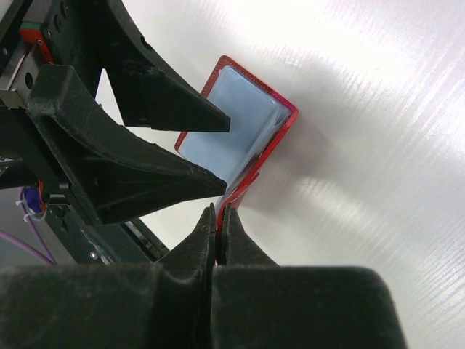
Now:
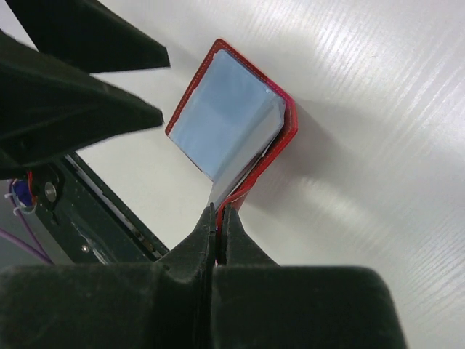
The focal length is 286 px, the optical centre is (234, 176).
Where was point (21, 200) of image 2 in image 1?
[30, 206]
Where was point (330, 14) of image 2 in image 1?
[334, 28]
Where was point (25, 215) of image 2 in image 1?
[35, 222]
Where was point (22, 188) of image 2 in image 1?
[31, 195]
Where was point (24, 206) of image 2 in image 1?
[33, 213]
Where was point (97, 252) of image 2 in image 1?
[105, 259]
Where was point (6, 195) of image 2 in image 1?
[18, 202]
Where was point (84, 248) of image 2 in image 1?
[92, 255]
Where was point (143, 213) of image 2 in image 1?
[151, 221]
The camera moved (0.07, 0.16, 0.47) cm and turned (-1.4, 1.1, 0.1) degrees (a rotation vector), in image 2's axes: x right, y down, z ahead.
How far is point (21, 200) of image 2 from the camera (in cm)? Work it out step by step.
In image 1: (30, 206)
Lens distortion: small
With the camera's turn undone = (30, 206) rotated by (1.4, -1.1, -0.1) degrees = (22, 200)
Shift in x = 22 - 21 = 1 px, too small to triangulate
Depth by eye ≈ 46.8 cm
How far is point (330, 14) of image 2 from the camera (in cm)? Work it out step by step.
In image 1: (334, 28)
Lens distortion: small
With the camera's turn undone = (334, 28) rotated by (1.4, -1.1, -0.1) degrees = (329, 20)
Shift in y = 20 - 14 = 6 px, too small to triangulate
Depth by eye ≈ 19.4 cm
